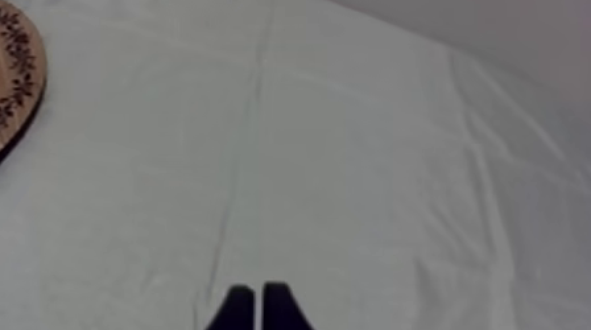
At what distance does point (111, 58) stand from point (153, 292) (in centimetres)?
23.6

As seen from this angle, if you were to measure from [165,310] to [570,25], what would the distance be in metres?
0.598

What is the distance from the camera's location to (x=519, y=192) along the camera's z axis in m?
0.454

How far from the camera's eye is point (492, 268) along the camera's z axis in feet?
1.214

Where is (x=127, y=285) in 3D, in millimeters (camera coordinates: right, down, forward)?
(-97, 69, 279)

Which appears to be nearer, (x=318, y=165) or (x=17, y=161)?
(x=17, y=161)

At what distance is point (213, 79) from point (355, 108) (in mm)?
132

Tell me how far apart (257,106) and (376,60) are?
180mm

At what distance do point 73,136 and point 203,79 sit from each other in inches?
5.20

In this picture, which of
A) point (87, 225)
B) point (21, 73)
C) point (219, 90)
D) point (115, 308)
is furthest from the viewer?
point (219, 90)

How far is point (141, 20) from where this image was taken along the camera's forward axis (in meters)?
0.481

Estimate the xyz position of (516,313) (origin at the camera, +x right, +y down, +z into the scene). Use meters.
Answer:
(0.164, 0.108, 0.343)

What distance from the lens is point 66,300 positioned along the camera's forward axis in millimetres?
261

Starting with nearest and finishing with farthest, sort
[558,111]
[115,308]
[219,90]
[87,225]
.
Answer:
[115,308] → [87,225] → [219,90] → [558,111]

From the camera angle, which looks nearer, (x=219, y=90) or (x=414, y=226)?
(x=414, y=226)

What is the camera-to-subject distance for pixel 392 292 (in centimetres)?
32.9

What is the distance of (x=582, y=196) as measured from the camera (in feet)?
1.609

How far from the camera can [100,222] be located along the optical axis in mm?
307

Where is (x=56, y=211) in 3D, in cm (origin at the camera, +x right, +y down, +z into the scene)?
(-15.3, 2.9, 30.1)

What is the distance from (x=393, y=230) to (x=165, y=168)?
0.558 ft

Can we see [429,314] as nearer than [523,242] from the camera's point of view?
Yes

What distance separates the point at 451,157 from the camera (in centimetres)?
45.9

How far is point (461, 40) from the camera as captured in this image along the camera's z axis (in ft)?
2.048
